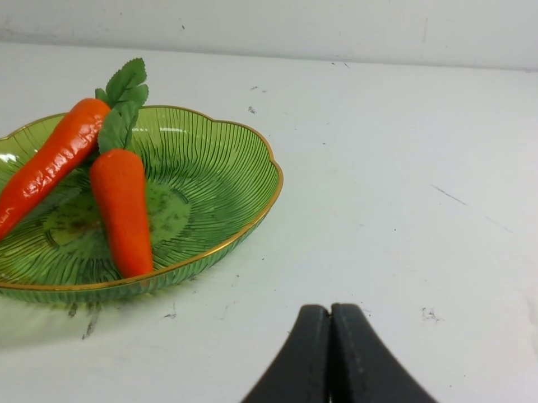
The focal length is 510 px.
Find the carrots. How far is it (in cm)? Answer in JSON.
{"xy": [47, 164], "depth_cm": 37.8}
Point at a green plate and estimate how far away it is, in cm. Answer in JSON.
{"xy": [213, 162], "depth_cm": 44.8}
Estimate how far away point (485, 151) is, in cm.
52.4
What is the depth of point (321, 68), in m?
0.714
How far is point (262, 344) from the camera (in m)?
0.303
